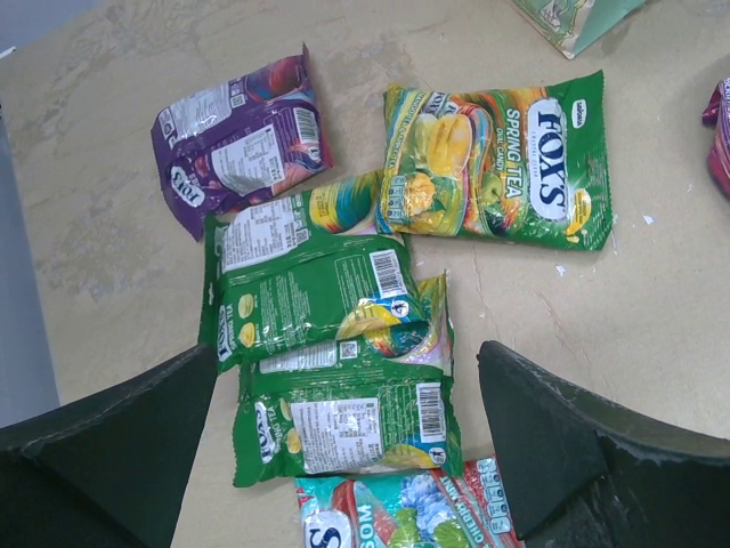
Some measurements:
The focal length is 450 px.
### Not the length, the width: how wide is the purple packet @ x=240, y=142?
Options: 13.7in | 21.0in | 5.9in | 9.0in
5.9in

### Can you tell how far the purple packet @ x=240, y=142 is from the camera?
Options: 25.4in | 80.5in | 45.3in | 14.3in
14.3in

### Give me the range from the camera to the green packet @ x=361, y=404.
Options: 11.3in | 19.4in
11.3in

